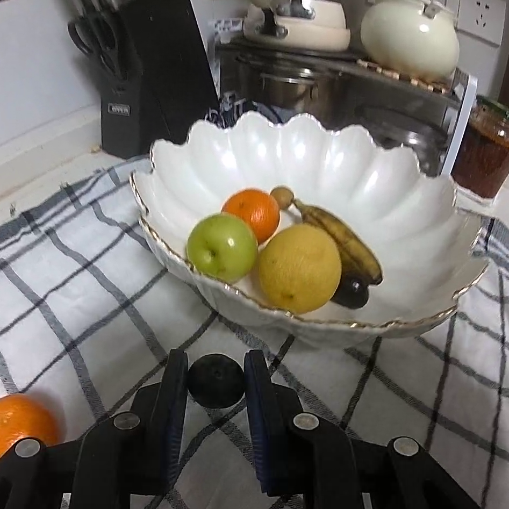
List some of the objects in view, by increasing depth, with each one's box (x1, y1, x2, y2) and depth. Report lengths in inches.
green apple: [187, 213, 258, 284], 8.3 in
orange fruit: [221, 189, 280, 245], 9.7 in
white scalloped bowl: [131, 113, 487, 347], 10.9 in

